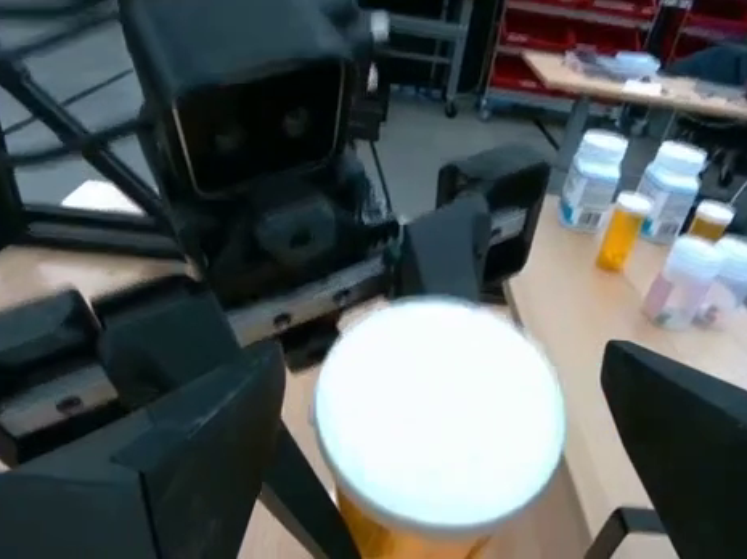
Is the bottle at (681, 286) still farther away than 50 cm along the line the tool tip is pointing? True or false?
false

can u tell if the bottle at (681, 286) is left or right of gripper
right

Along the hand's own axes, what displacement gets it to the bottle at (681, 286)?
right by 19.5 cm / down by 8.2 cm / forward by 24.5 cm

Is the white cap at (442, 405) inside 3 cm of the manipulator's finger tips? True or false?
true

